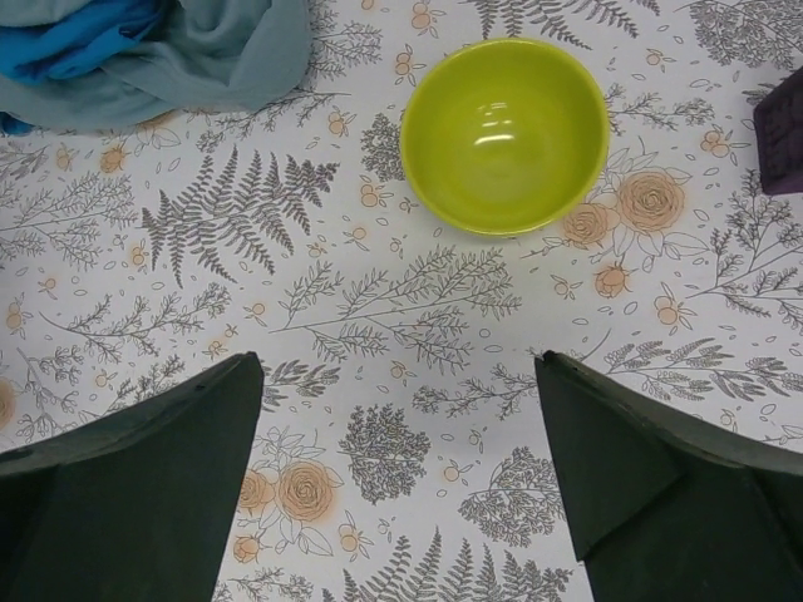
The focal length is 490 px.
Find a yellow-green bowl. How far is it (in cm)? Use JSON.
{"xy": [506, 131], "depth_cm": 29.7}
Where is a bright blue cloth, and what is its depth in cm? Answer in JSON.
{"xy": [68, 49], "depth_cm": 30.9}
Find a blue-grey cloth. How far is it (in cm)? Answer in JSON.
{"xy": [218, 53], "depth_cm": 33.0}
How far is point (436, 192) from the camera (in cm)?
28.7
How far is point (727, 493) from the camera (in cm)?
6.2
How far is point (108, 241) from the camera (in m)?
0.37
